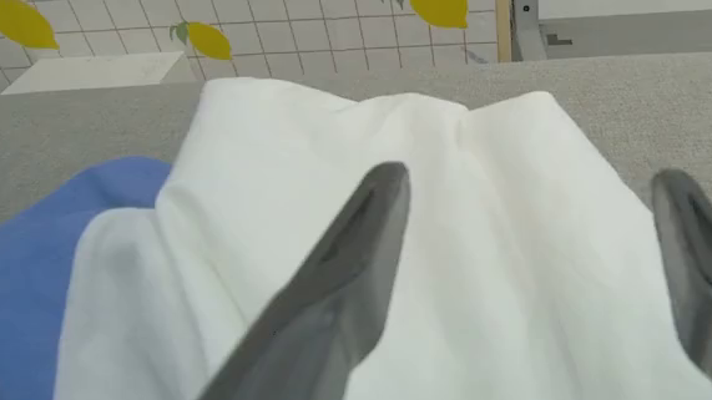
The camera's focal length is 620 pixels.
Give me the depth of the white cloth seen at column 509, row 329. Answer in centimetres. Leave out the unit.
16.2
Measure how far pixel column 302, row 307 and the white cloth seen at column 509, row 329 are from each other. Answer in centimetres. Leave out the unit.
9.7
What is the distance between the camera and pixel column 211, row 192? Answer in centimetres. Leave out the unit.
20.6
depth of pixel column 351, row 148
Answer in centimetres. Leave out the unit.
22.4
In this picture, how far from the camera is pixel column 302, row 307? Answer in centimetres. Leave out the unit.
8.0
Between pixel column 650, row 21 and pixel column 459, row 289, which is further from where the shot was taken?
pixel column 650, row 21
